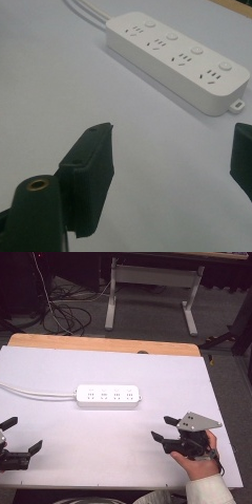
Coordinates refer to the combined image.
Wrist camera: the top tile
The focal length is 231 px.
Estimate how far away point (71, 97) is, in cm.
26.1
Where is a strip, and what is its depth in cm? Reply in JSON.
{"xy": [177, 57], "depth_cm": 26.7}
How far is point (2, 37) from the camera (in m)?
0.33
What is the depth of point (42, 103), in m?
0.25
